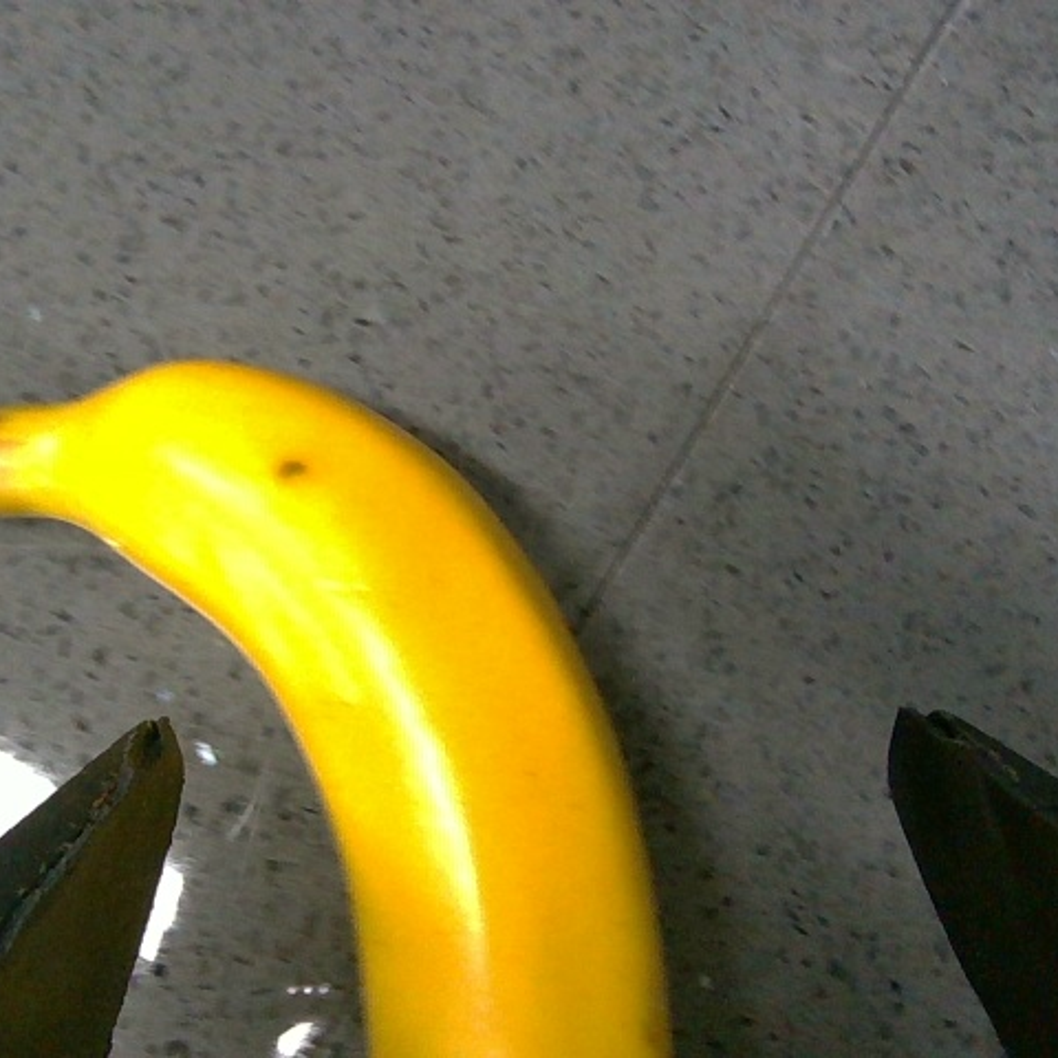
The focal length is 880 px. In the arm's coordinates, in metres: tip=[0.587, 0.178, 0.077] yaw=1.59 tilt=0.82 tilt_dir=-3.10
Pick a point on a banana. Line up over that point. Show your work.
Banana: pixel (395, 706)
Going straight down, the gripper lands at: (504, 738)
Error right in the image ≈ -0.013 m
Error up in the image ≈ 0.003 m
Image right, in the arm's axes = (cos(yaw), sin(yaw)) = (cos(1.59), sin(1.59)) = (-0.019, 1.000)
Image up, in the arm's axes = (-sin(yaw), cos(yaw)) = (-1.000, -0.019)
Move = error right × image right + error up × image up = -0.013 × (-0.019, 1.000) + 0.003 × (-1.000, -0.019) = (-0.003, -0.013) m
Target = tip + move = (0.587, 0.178) + (-0.003, -0.013) = (0.584, 0.165) m
Distance to move = √((-0.003)² + (-0.013)²) = 0.013 m
Already lined up (within 0.02 m)? 0.013 < 0.02, so yes
